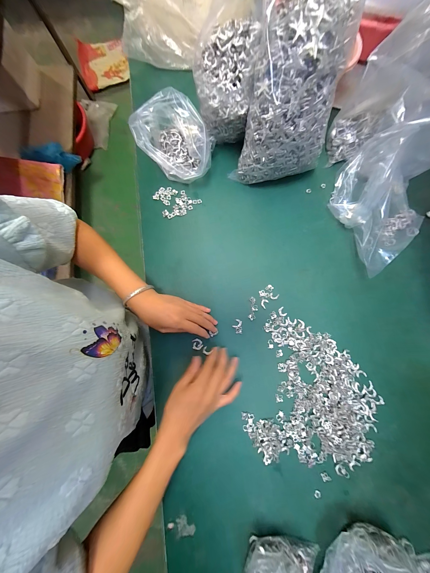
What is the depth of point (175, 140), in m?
0.343
